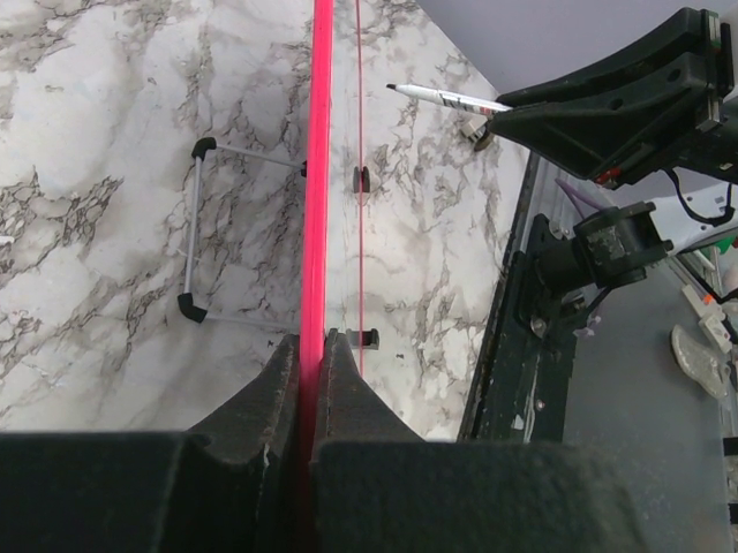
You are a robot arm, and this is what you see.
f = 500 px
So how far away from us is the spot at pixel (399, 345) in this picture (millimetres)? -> 483 millimetres
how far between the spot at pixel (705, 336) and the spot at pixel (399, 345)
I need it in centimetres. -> 73.6 centimetres
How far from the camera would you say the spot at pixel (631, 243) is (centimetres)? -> 56.3 centimetres
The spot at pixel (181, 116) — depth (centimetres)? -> 42.0 centimetres
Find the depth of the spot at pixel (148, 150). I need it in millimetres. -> 389 millimetres
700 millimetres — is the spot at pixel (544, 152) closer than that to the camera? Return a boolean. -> true
